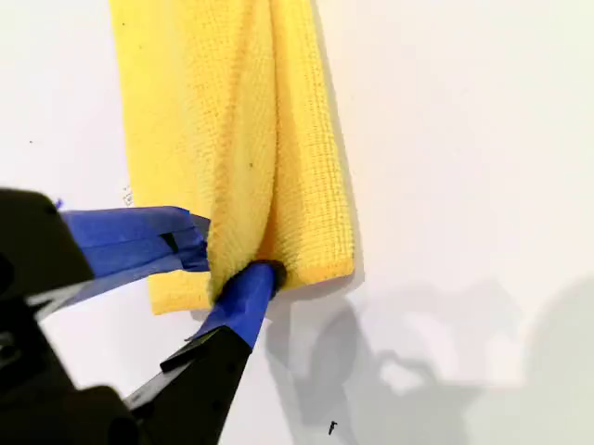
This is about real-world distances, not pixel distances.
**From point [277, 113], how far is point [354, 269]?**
0.061m

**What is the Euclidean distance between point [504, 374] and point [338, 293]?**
0.059m

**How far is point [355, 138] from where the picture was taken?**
0.148m

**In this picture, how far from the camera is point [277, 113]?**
0.143m

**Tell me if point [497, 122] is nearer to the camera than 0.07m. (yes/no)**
no

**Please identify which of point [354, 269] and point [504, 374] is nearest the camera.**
point [504, 374]

